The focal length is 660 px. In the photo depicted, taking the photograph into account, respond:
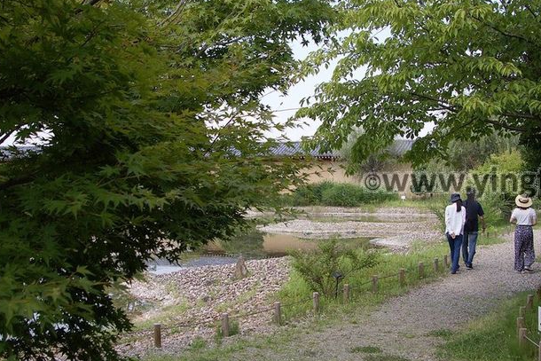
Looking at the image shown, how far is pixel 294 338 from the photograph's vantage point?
34.8 ft

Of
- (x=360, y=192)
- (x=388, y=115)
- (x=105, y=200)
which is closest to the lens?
(x=105, y=200)

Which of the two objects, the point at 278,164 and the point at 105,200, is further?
the point at 278,164

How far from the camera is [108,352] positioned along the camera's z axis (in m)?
5.44

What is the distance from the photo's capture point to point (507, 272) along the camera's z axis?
15395 mm

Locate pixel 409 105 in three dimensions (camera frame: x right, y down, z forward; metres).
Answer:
(2.12, -1.15, 10.01)

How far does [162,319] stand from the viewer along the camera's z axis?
46.7ft

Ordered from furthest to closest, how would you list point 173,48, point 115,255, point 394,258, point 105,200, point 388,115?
1. point 394,258
2. point 388,115
3. point 173,48
4. point 115,255
5. point 105,200

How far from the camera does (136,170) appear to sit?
145 inches

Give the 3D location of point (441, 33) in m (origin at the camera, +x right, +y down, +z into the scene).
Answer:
(2.24, -1.93, 8.62)

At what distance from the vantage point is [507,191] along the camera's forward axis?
17815 mm

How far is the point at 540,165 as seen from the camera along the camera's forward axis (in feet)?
34.4

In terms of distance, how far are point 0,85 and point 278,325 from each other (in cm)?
853

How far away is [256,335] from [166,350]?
1487 mm

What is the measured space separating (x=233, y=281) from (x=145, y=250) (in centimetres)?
1354

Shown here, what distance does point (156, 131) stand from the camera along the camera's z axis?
14.1 feet

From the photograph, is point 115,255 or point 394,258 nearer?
point 115,255

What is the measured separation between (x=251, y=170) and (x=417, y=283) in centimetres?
1043

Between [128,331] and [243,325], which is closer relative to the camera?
[128,331]

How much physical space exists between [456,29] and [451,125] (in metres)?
2.30

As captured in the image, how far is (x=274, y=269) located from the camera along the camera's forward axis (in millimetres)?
19349

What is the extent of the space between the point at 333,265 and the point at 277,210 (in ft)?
28.6

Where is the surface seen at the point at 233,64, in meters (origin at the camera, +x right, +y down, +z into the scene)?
(-0.40, -1.27, 7.24)
